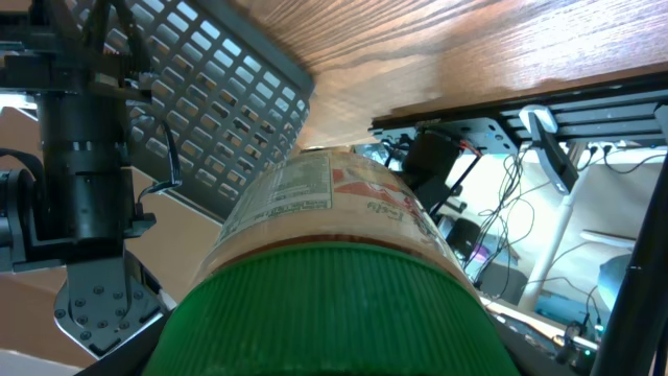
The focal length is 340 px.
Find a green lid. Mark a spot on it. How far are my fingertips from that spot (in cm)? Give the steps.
Where the fingertips would meet: pixel (330, 311), depth ≈ 9.5 cm
Green lid: pixel (318, 308), depth ≈ 5.7 cm
Ahead = object depth - fingertip depth = 5.7 - 9.5 = -3.8 cm
Right of the fingertips ≈ -0.2 cm
Down from the fingertips ≈ -1.4 cm
Straight-line distance = √(ahead² + right² + down²) = √((-3.8)² + (-0.2)² + (-1.4)²) = 4.1 cm
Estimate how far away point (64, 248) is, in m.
0.250
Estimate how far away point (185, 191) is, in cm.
45.2
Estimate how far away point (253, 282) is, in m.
0.064
